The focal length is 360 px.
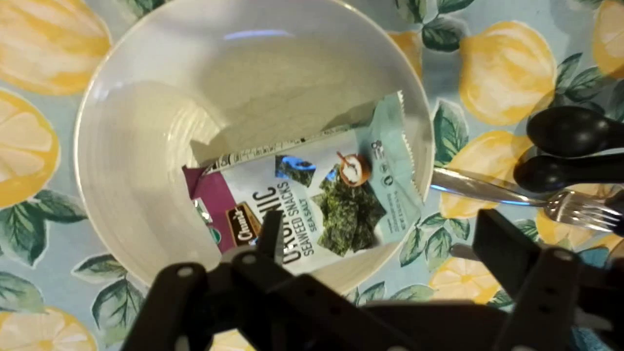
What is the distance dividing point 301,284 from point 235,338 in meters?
0.237

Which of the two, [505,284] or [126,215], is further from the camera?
[126,215]

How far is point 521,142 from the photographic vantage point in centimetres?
28.5

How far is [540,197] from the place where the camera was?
307mm

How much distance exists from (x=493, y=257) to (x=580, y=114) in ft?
0.568

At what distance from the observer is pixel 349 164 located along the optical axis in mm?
205

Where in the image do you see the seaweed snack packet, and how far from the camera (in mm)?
(312, 189), 210 mm

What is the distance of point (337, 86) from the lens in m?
0.229

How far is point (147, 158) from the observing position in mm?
214

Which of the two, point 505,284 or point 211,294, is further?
point 505,284

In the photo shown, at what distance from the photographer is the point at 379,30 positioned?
0.204m

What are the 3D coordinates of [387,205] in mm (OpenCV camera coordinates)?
(44, 17, 218)

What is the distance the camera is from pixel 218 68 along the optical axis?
208 mm

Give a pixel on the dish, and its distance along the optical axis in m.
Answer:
(141, 122), 0.203 m

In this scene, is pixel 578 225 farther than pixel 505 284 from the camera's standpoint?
Yes

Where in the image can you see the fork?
[578,209]

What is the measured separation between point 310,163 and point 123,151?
4.25 inches

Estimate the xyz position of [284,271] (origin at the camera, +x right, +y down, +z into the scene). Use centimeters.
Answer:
(-0.9, 2.8, 10.8)

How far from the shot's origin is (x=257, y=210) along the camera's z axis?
0.209 meters
